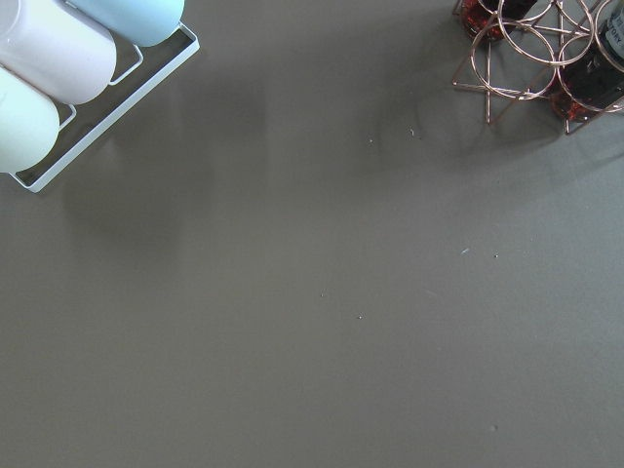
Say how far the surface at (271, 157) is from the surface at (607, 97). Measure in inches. 13.3 inches.
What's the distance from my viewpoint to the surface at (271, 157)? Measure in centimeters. 46.7 centimeters.
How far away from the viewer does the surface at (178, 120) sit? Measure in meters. 0.469 meters.
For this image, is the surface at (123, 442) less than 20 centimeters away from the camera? No.
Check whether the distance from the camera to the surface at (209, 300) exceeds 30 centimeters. Yes.
